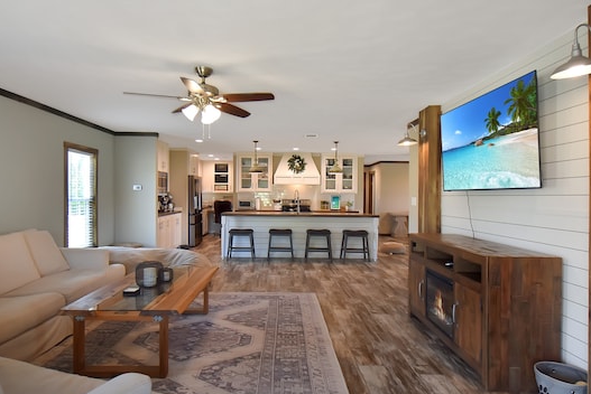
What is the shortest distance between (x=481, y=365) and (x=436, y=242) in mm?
1036

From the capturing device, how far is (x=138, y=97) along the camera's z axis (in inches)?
157

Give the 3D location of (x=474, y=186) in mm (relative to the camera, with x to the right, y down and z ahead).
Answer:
(1623, -91, 3133)

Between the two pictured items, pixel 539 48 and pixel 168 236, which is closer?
pixel 539 48

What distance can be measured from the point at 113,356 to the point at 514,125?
3582 millimetres

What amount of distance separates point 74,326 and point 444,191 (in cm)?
380

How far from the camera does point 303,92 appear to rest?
148 inches

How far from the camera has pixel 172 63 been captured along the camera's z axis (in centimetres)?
291

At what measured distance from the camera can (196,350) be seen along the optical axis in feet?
8.90

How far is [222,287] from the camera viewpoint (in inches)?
184

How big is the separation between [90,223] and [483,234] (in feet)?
18.7

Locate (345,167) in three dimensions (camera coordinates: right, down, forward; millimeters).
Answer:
(1332, -777, 9118)

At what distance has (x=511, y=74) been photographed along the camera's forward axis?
3.02 metres

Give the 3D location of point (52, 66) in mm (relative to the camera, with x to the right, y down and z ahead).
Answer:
(-2183, -1165, 3016)

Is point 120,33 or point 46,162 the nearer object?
point 120,33

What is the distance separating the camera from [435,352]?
9.36 feet

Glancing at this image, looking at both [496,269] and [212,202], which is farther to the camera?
[212,202]

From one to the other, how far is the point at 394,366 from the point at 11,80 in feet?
14.6

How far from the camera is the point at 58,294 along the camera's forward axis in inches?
112

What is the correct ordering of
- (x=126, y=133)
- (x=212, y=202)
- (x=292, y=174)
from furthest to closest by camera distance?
(x=212, y=202) → (x=292, y=174) → (x=126, y=133)

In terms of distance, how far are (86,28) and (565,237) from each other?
355 cm

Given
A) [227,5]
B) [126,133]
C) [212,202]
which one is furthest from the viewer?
[212,202]

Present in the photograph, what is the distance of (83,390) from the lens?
1.43 metres
